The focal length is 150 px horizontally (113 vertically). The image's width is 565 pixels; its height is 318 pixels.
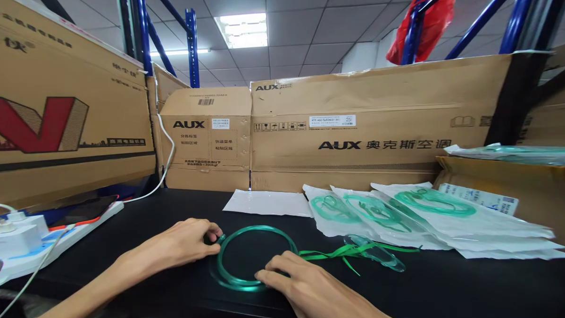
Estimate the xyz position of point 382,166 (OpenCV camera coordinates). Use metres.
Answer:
(0.325, 0.030, 0.567)

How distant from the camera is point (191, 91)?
53.6 cm

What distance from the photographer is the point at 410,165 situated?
57.0 cm

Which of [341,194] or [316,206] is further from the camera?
[341,194]

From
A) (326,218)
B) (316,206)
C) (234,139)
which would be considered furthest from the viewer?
(234,139)

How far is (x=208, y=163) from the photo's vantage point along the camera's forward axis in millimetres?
536

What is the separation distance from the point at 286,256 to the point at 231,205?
255mm

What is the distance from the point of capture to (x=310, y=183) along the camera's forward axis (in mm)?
575

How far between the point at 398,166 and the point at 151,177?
2.977ft

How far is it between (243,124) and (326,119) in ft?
0.923

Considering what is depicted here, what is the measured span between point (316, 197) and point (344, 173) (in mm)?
154

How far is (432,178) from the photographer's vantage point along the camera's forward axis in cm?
59.2

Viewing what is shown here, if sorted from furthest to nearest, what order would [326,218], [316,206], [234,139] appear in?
[234,139] > [316,206] > [326,218]

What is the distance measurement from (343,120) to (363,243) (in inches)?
16.96

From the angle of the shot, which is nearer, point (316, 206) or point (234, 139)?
point (316, 206)

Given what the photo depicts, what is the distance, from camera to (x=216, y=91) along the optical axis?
53.4 centimetres

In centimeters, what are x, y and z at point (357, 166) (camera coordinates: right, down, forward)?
(24.8, 3.5, 56.2)

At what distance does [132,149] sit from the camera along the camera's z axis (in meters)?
0.416

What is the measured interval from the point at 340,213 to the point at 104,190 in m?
0.793

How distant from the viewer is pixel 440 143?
1.829 feet

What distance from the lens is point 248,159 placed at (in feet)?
1.779

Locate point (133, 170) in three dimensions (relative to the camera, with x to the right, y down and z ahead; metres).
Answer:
(-0.498, 0.053, 0.420)
